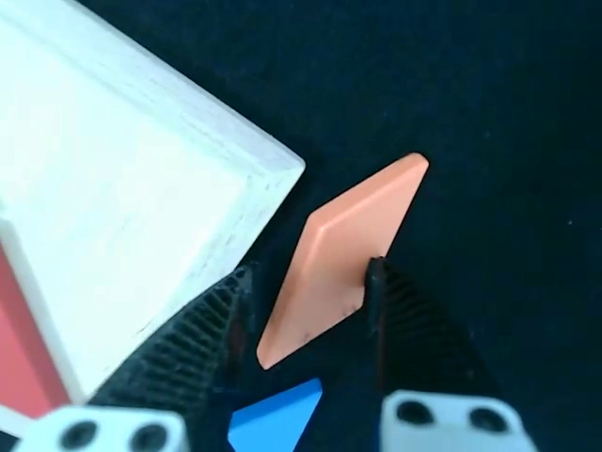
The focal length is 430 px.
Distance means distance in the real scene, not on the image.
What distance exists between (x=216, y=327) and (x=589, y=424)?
0.149 metres

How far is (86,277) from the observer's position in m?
0.126

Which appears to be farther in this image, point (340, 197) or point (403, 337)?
point (340, 197)

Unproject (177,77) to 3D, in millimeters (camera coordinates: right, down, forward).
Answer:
(-30, -35, 107)

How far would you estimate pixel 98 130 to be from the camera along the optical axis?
0.367 feet

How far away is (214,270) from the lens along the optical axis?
4.97 inches

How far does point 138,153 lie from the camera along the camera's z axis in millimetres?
115

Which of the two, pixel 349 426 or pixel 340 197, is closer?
pixel 340 197

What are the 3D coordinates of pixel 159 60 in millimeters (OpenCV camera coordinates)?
(-34, -39, 106)

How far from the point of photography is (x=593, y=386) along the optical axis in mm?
151

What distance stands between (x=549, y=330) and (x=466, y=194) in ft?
0.192

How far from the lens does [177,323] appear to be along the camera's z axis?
10.2 cm

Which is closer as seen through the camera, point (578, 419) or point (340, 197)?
point (340, 197)

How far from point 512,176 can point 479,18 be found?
0.044 meters

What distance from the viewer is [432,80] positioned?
0.368ft

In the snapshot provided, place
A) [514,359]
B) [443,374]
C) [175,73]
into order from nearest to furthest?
1. [443,374]
2. [175,73]
3. [514,359]

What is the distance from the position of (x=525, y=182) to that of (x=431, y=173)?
28 mm

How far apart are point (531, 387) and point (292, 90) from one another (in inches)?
5.12

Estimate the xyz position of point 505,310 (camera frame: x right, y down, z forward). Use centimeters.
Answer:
(6.7, 2.9, 13.8)

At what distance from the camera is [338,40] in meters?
0.107

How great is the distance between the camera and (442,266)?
5.16 inches

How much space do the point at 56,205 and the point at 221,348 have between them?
0.064m

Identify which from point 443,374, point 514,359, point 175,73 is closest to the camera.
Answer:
point 443,374
